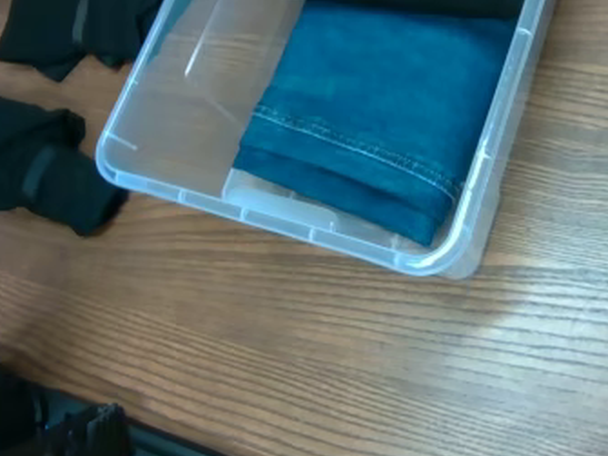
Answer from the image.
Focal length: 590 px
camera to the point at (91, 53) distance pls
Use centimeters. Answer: 68.5 cm
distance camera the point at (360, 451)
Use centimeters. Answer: 43.7 cm
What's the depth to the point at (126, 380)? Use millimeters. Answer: 548 mm
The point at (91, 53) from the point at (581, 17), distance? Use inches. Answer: 20.1 in
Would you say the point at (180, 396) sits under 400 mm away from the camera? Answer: nope
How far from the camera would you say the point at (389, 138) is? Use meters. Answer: 0.428 m
